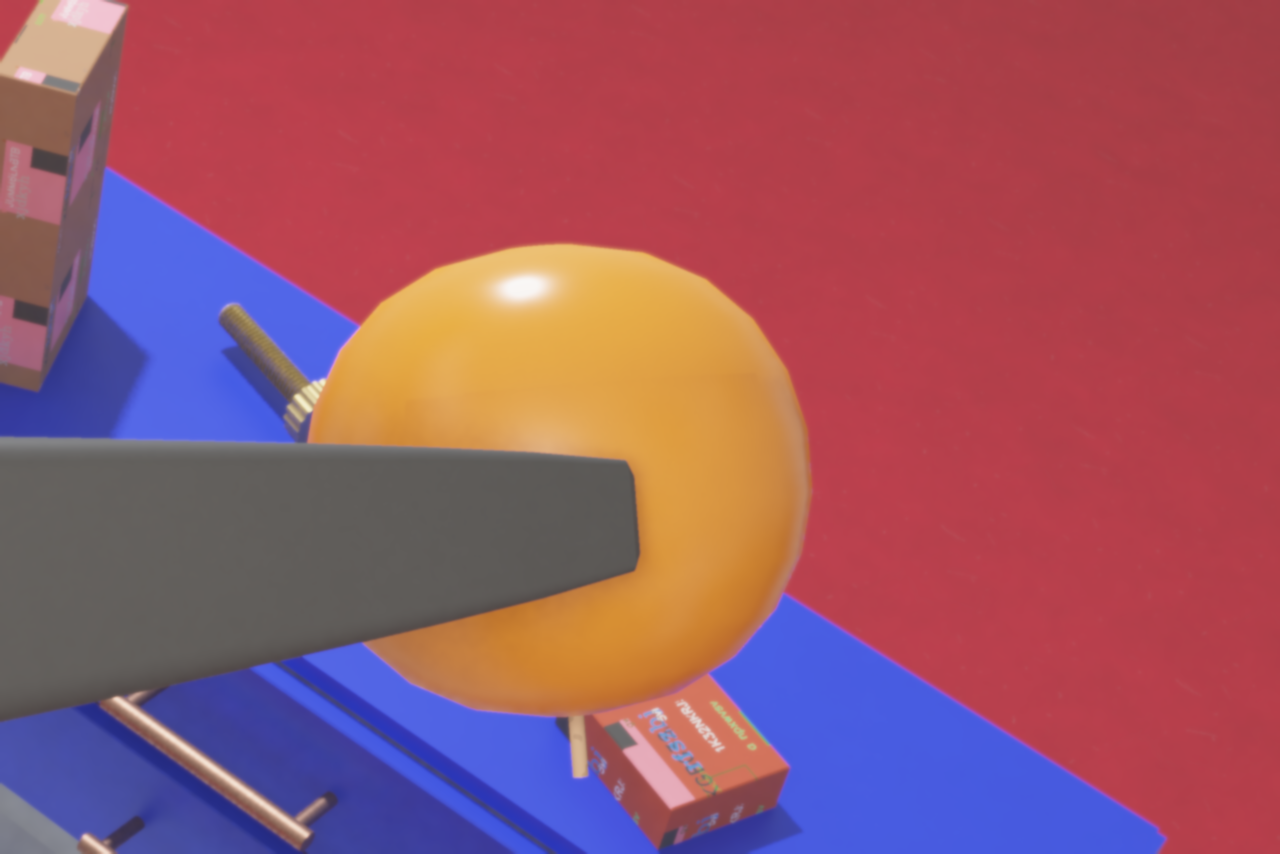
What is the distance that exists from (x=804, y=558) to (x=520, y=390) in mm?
1880

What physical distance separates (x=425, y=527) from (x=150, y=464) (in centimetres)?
4.0

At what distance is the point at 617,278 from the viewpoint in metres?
0.391

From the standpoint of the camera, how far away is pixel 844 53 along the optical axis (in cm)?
299.0

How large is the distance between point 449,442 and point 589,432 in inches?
0.80

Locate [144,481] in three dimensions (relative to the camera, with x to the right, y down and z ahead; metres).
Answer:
(-0.061, 0.007, 0.323)

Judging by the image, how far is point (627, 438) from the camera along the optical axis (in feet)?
1.235

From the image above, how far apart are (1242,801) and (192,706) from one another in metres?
1.122

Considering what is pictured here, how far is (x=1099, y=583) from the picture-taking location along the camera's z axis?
2320 mm

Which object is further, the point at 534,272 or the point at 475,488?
the point at 534,272

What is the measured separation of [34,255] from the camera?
129.7cm

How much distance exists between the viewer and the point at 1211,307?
107.94 inches

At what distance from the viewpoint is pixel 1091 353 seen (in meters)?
2.615

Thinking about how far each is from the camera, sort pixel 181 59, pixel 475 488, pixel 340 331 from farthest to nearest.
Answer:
1. pixel 181 59
2. pixel 340 331
3. pixel 475 488

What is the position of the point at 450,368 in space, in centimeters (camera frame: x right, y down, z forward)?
(-2.8, -0.9, 38.2)

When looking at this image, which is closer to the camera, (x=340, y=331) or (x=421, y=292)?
(x=421, y=292)

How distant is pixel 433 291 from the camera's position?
0.395 metres

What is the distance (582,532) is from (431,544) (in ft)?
0.083

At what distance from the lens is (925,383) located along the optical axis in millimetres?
2502

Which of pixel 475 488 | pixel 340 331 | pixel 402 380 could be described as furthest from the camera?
pixel 340 331

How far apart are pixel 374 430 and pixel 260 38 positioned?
2382mm

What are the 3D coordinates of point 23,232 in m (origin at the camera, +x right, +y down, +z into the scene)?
(-0.304, -0.096, 1.290)
